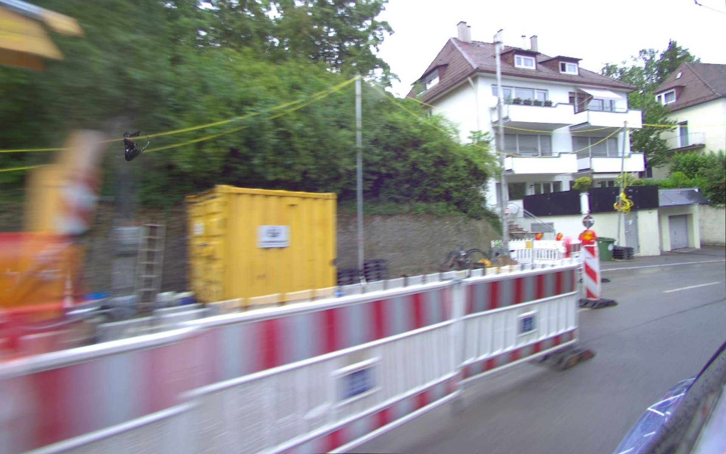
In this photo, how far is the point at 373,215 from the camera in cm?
1209

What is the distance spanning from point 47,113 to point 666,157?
3822cm

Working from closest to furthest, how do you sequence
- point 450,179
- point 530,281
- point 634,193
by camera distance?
point 530,281, point 450,179, point 634,193

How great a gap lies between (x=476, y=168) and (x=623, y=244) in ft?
30.3

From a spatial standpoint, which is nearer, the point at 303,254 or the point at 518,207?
the point at 303,254

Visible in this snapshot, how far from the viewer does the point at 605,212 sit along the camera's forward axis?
692 inches

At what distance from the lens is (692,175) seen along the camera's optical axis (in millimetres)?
26158

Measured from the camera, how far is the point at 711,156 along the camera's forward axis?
26.3 meters

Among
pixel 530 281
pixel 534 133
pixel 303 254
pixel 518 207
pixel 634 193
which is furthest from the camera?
pixel 534 133

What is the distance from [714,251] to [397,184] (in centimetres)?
1958

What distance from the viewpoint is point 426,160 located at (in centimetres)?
1330

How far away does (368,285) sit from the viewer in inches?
424

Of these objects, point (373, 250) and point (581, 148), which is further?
point (581, 148)

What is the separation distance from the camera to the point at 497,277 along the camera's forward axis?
38.0 ft

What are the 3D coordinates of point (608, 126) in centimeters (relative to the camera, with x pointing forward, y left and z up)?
(2432, -1624, 598)

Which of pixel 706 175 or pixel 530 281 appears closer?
pixel 530 281

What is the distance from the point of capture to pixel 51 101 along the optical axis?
10.4 ft

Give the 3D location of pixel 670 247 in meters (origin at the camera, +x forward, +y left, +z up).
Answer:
(21.43, -17.84, -1.35)

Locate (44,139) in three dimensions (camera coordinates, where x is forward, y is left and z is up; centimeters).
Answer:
(310, 259, 66)

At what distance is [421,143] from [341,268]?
5.53 meters

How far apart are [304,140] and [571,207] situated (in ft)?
46.7

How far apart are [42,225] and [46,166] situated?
0.48 metres

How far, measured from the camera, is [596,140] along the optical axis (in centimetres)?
2488
